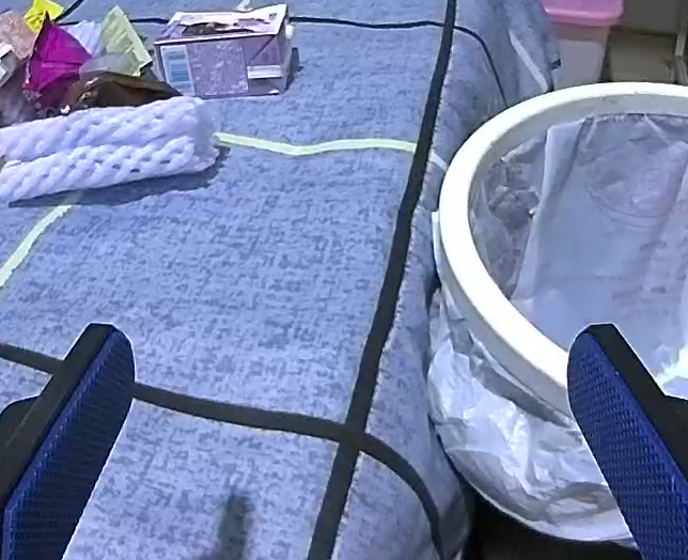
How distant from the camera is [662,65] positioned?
135.5 cm

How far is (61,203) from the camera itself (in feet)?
0.968

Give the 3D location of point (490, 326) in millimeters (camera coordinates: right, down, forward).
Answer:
(50, 17, 222)

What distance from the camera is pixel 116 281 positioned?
0.251 metres

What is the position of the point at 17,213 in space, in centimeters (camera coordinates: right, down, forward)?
(-15.7, -2.7, 28.9)

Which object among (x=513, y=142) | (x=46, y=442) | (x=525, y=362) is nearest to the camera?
(x=46, y=442)

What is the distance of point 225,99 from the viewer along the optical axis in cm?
35.2

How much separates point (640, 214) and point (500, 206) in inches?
3.98

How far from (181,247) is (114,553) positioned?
132mm

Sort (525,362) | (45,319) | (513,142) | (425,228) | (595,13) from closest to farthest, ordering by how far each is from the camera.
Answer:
(525,362)
(45,319)
(425,228)
(513,142)
(595,13)

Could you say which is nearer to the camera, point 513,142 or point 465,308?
point 465,308

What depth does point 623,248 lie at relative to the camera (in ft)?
1.219

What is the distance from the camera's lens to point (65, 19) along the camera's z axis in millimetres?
486

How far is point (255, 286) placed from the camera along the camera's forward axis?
24.4 centimetres

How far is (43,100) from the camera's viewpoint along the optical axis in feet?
1.080

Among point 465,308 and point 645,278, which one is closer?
point 465,308

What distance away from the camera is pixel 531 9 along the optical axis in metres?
0.575

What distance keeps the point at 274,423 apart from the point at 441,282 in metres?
0.095

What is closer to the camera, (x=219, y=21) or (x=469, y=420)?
(x=469, y=420)

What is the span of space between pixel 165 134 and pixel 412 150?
115mm

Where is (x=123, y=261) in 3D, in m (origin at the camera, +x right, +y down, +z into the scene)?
(-0.090, -0.006, 0.259)

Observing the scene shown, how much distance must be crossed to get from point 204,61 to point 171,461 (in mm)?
229

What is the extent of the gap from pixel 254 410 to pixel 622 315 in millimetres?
269
